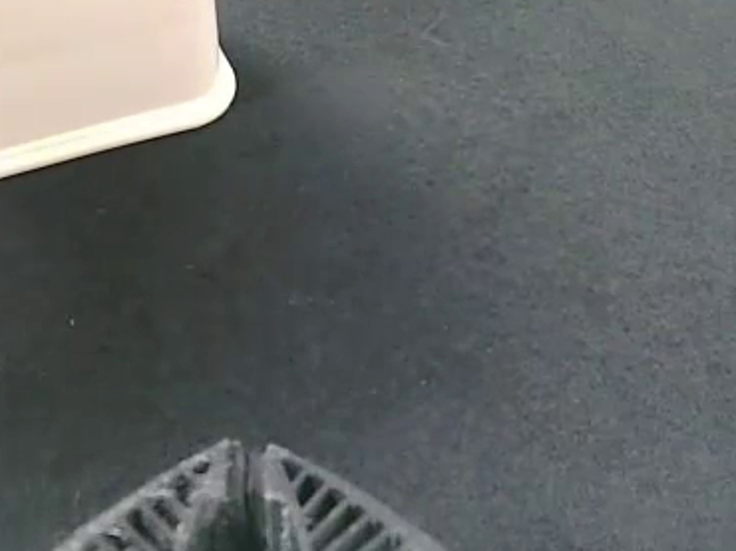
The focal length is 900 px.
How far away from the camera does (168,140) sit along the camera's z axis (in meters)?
0.279

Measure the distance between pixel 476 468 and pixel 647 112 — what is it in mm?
146

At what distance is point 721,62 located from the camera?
1.056ft

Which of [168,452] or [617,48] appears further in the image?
[617,48]

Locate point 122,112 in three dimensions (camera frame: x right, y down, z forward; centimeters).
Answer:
(-7.7, -5.1, 28.0)

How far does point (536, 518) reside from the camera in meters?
0.212

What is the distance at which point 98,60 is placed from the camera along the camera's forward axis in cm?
26.7

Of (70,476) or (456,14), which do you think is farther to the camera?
(456,14)

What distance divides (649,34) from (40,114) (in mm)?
208

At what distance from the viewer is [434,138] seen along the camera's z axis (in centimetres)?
28.5

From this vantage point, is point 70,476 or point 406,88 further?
point 406,88

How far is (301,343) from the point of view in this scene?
0.779 feet

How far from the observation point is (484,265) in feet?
0.838

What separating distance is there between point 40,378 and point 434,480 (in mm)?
103

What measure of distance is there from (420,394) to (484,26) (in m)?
0.150

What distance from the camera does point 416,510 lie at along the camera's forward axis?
0.210 meters

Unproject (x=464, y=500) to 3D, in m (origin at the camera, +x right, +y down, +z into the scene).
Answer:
(0.023, 0.053, 0.214)

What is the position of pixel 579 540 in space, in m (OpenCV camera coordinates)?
(0.049, 0.061, 0.210)

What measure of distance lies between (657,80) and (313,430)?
0.582ft

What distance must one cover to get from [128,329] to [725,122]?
0.662ft

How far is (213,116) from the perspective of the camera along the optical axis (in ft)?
0.933
